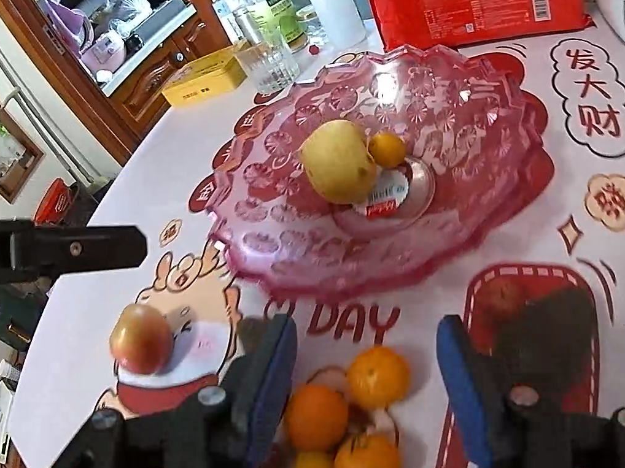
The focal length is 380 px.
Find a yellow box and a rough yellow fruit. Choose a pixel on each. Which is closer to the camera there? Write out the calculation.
Yellow box: at (216, 73), depth ≈ 58.5 cm
Rough yellow fruit: at (339, 167), depth ≈ 29.8 cm
Depths: 29.8 < 58.5
Answer: rough yellow fruit
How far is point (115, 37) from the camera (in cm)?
115.0
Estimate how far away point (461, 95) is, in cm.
32.3
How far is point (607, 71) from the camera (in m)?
0.34
